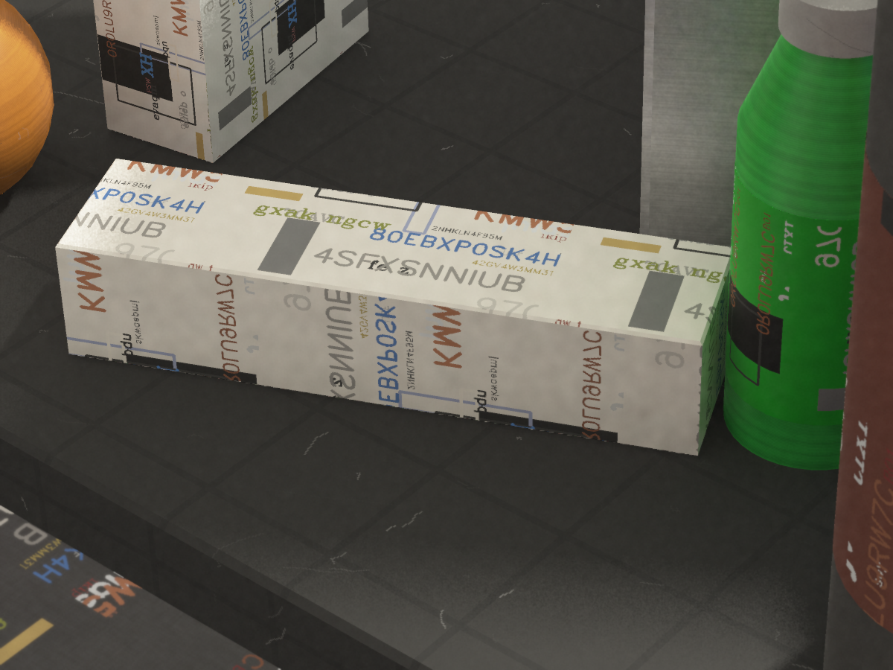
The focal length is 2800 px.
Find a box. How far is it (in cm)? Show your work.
Pixel: (399, 304)
Opposite edges: (56, 255), (725, 353)
Size in the image = sqrt((725 - 56)^2 + (353 - 255)^2) = 676 px
True size ≈ 18.2 cm
Distance = focal length * true size / size in the image = 2800 * 18.2 / 676 = 75.4 cm
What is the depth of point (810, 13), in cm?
66.4
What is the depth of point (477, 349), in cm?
73.7
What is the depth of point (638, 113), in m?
0.873
